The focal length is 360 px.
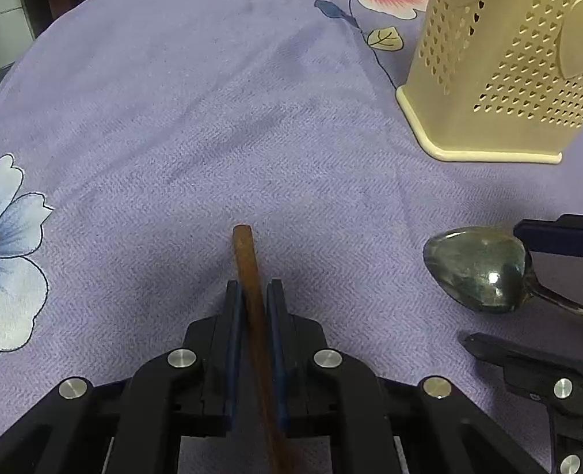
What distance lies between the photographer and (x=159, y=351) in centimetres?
11.4

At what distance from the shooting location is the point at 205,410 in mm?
66

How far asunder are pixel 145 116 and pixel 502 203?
0.659ft

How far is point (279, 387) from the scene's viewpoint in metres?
0.075

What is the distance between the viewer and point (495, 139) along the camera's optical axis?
0.174 metres

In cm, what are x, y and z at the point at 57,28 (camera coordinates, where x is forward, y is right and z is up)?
(20.7, -19.2, 17.0)

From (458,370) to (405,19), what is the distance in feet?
0.946

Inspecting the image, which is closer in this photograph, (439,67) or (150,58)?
(439,67)

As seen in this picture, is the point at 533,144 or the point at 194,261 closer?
the point at 194,261

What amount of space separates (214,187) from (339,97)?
0.313ft

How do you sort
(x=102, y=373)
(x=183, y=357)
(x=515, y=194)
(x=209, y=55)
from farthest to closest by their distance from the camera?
(x=209, y=55)
(x=515, y=194)
(x=102, y=373)
(x=183, y=357)

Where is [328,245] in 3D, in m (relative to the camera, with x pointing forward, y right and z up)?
(0.145, 0.015, -0.004)

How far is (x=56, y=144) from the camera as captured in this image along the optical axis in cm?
15.1

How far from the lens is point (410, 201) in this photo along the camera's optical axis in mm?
162

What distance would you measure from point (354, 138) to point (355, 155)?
12 mm

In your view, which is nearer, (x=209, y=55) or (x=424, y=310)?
(x=424, y=310)

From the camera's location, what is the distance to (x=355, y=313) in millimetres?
132

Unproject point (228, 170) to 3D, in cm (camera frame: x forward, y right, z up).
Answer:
(15.6, -2.8, 3.0)

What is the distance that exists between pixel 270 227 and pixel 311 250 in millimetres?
19

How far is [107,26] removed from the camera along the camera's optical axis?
0.694 ft

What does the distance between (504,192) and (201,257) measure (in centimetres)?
16.6

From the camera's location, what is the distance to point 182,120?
0.551ft

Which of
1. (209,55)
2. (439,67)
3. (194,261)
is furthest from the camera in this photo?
(209,55)
